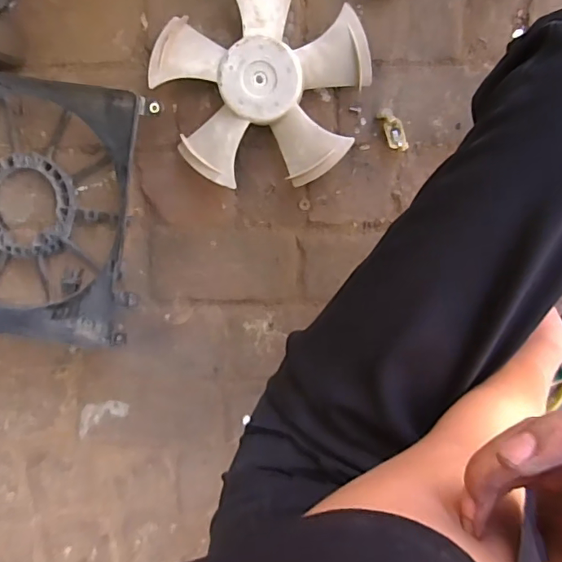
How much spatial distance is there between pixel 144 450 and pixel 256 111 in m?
0.592

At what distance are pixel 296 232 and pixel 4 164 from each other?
0.462m

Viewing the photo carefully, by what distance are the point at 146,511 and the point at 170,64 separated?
73.6 centimetres

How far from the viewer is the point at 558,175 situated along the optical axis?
26.6 cm

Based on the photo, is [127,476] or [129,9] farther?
[127,476]

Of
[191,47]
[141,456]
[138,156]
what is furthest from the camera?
[141,456]

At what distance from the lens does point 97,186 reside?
797 millimetres

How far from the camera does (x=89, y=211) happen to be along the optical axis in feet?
2.527

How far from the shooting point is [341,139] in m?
0.668

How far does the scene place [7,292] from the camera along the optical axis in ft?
2.767

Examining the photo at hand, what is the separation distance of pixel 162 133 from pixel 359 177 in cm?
31.1

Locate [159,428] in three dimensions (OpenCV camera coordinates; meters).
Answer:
(-0.200, 0.243, 0.856)

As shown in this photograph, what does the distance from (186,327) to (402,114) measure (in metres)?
0.476

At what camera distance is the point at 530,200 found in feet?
0.918

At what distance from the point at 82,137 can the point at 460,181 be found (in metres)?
0.652

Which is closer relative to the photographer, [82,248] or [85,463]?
[82,248]

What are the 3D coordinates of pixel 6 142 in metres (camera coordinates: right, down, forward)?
(-0.425, -0.218, 0.779)

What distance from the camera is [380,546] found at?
17.7 centimetres

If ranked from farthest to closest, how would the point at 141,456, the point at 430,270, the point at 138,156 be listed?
the point at 141,456, the point at 138,156, the point at 430,270

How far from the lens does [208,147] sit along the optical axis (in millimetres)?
705

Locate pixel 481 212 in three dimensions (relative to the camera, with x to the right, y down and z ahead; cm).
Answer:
(12.9, -4.5, 30.2)

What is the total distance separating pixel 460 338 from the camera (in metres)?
0.334

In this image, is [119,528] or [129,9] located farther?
[119,528]
